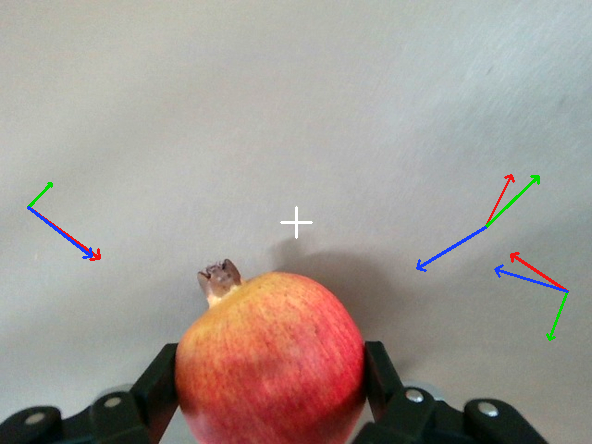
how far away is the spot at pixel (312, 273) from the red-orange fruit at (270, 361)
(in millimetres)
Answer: I'd say 62 millimetres.
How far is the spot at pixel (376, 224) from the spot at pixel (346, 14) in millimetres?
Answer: I'd say 99 millimetres.
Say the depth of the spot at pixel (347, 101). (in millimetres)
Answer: About 168 millimetres from the camera.
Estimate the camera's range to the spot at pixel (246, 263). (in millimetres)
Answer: The depth is 184 millimetres.
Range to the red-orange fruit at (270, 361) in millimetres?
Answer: Close to 122 millimetres.
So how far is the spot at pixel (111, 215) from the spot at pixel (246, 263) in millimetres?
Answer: Straight line: 84 millimetres.
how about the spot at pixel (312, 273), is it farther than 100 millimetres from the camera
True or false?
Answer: true
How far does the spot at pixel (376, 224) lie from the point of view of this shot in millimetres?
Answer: 168 millimetres from the camera.
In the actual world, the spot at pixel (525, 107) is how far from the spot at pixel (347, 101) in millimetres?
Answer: Around 76 millimetres, point to point.
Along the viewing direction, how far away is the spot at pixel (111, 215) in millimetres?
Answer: 201 millimetres, roughly.
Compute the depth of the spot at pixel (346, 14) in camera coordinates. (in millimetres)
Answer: The spot at pixel (346, 14) sits about 165 millimetres away.
